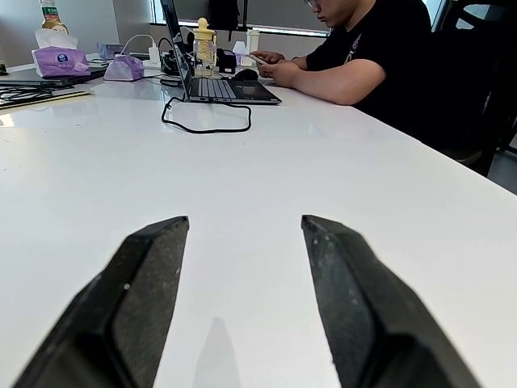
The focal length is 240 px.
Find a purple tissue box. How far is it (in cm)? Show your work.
Position in the image: (52, 61)
Edge pixels: (60, 48), (62, 75)
Apparent span = sqrt((62 - 60)^2 + (75 - 48)^2) = 27 px
True span: about 6.8 cm
Distance = focal length * true span / apparent span = 240 * 6.8 / 27 = 60.4 cm
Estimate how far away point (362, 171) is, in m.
0.340
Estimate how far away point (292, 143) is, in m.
0.411
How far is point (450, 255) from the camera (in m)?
0.211
